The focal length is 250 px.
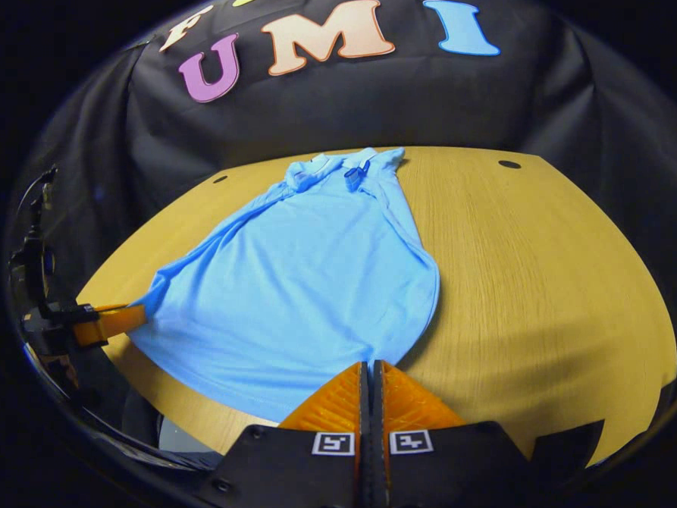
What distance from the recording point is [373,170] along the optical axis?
1.474 feet

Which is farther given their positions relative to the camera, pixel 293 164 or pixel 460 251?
pixel 293 164

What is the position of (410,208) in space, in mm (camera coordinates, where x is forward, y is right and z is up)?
(336, 103, 75)

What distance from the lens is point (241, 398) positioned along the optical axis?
16.2 cm

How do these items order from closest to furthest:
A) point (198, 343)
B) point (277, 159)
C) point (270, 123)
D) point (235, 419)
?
point (235, 419), point (198, 343), point (270, 123), point (277, 159)

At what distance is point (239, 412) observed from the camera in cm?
15.1

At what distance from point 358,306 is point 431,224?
0.535 ft

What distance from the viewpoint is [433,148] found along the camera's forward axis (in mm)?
570

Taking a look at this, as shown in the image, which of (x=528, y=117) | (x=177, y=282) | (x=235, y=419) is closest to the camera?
(x=235, y=419)

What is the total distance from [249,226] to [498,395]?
41.0cm

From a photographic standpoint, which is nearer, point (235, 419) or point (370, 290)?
point (235, 419)

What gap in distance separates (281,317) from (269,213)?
23.9 centimetres

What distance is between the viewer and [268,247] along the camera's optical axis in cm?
32.6

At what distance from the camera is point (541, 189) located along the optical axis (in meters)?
0.325

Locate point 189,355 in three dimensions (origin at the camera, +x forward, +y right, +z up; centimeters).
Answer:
(20.1, -16.3, -11.8)

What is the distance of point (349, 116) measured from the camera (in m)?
0.579

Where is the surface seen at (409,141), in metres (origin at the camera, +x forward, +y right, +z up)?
(0.599, 0.190, 0.366)

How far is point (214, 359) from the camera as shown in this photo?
19.6 centimetres

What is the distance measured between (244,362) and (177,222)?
1.664 feet

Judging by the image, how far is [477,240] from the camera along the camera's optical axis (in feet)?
0.838

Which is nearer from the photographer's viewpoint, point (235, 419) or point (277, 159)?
point (235, 419)

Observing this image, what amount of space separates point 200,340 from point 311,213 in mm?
258

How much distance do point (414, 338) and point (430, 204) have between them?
0.243 metres
